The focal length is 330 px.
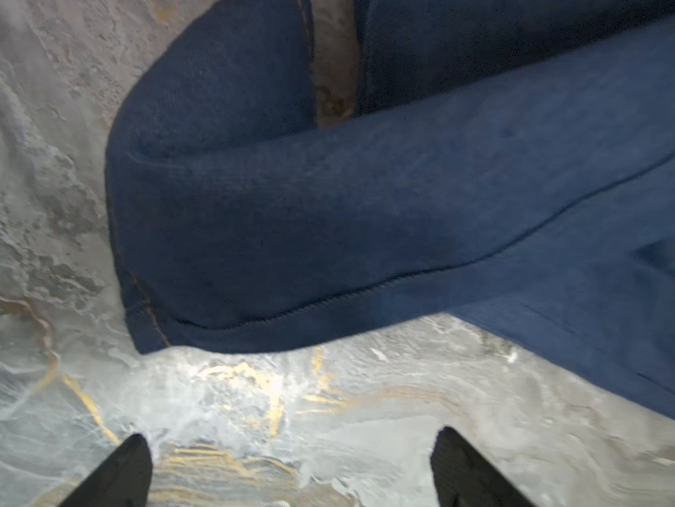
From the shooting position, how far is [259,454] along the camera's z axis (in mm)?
160

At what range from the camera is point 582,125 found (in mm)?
81

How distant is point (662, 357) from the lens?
0.31m

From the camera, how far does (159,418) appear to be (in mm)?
134

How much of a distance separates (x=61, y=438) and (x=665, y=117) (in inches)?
8.07

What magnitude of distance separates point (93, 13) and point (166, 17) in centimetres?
2.4

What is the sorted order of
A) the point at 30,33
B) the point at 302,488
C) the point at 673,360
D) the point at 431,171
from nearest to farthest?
the point at 431,171
the point at 30,33
the point at 302,488
the point at 673,360

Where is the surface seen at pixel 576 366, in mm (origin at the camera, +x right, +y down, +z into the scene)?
(174, 78, 274)

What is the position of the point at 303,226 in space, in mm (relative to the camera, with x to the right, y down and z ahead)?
(-9, -6, 78)

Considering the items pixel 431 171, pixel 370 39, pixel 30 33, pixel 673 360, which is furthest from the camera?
pixel 673 360

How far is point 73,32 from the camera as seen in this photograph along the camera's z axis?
0.345 ft

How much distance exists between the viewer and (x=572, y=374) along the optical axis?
0.918ft

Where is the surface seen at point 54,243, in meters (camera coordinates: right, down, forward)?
(-0.104, -0.003, 0.110)

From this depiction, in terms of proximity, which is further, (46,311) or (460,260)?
(46,311)

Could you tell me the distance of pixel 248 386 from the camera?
0.500ft

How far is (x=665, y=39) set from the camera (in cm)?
8.1

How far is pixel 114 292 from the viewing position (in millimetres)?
121

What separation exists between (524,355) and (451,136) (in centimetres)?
21.8

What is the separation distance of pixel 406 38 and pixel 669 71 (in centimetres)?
7.9

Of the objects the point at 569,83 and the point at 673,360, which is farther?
the point at 673,360

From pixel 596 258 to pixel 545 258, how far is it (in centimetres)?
1.6

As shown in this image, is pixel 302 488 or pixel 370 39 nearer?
pixel 370 39

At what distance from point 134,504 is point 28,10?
5.76 inches
